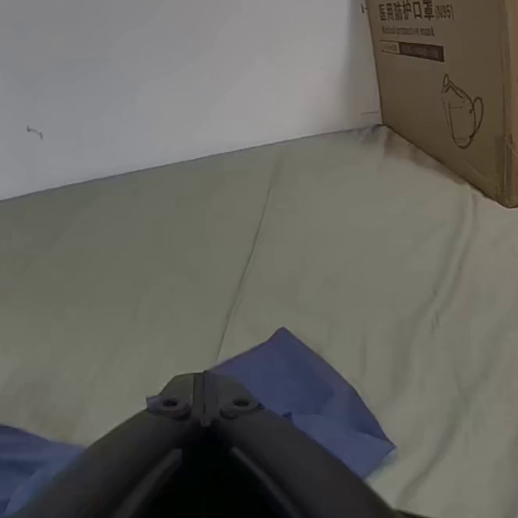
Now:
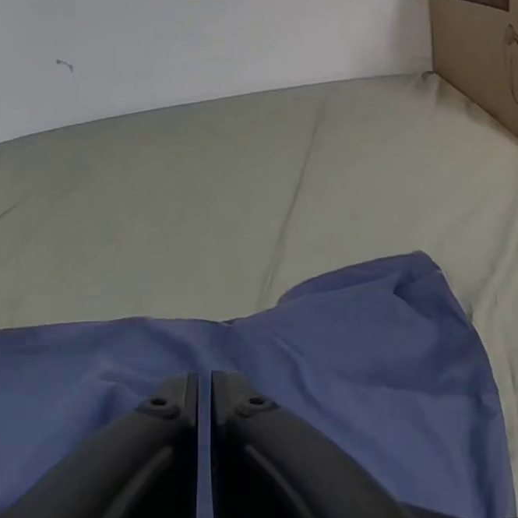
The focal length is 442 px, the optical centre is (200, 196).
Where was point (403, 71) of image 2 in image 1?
[354, 125]
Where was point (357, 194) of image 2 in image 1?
[309, 241]
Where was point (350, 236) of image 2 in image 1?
[302, 278]
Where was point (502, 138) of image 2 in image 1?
[445, 179]
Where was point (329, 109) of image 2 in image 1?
[283, 166]
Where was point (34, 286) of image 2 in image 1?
[14, 338]
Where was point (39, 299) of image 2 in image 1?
[19, 349]
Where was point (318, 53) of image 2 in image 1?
[272, 114]
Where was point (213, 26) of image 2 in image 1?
[173, 93]
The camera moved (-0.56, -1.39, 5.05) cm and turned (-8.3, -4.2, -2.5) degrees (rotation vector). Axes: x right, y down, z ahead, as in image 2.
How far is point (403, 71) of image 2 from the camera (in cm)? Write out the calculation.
In image 1: (354, 125)
Lens distortion: too large to triangulate
Estimated depth ≈ 99.8 cm
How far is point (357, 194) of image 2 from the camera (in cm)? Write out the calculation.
In image 1: (309, 241)
Lens distortion: too large to triangulate
Estimated depth ≈ 53.5 cm
